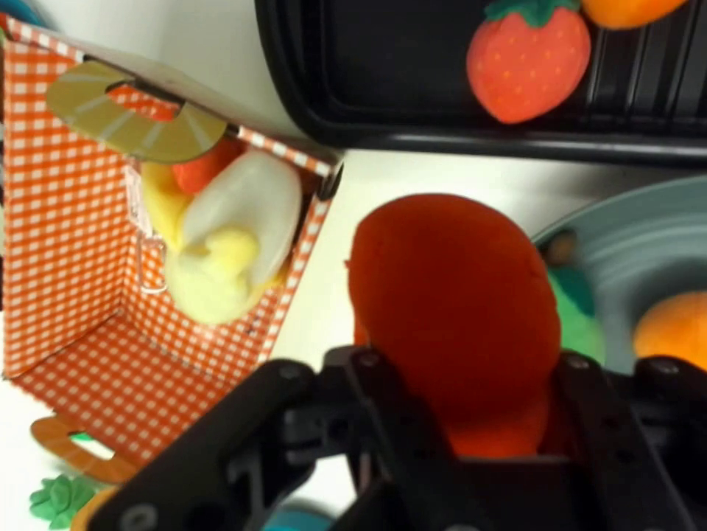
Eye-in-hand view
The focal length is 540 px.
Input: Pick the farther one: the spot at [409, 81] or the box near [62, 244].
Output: The box near [62, 244]
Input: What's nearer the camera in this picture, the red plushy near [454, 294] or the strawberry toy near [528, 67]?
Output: The red plushy
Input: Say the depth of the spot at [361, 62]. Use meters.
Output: 0.296 m
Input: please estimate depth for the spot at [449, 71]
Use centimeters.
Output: 28.3 cm
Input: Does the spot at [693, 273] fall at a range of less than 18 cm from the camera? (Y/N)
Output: N
